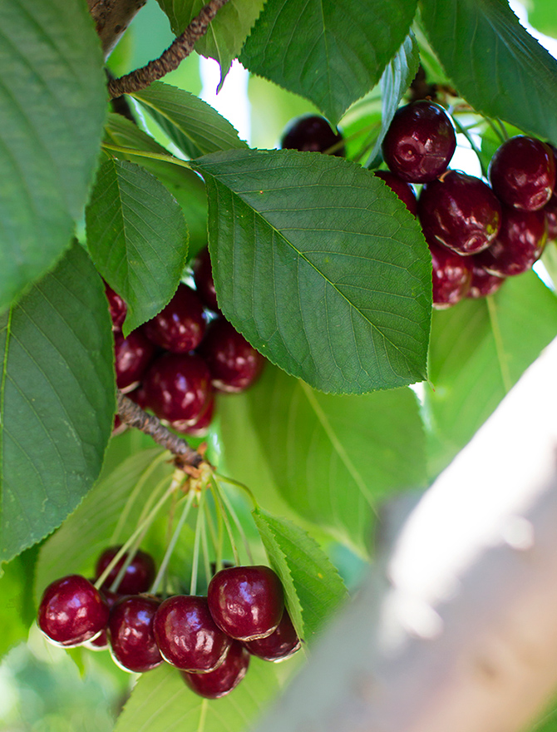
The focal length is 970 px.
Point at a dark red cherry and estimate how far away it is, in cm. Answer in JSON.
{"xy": [460, 212], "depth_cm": 32.0}
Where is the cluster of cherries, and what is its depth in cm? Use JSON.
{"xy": [174, 621], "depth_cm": 29.6}
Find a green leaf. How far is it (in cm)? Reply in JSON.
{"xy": [318, 268], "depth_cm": 28.7}
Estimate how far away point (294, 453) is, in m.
0.393
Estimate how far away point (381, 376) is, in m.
0.285
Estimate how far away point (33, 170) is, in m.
0.226
